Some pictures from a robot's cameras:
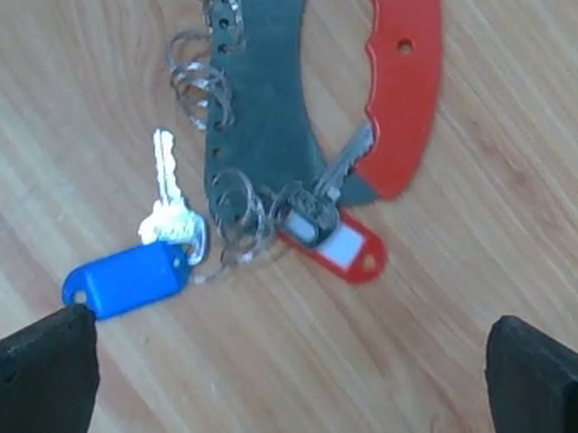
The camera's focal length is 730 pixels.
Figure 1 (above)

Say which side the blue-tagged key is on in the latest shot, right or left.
left
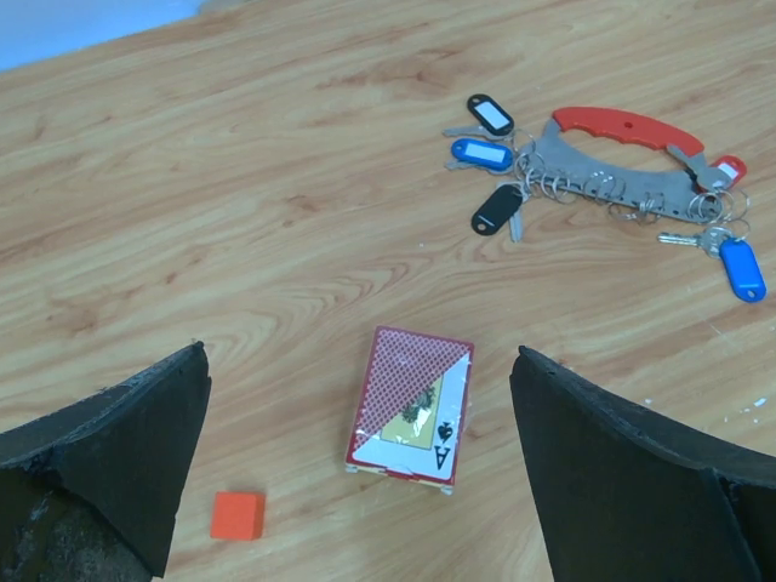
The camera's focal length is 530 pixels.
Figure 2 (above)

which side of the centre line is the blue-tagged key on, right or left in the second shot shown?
right
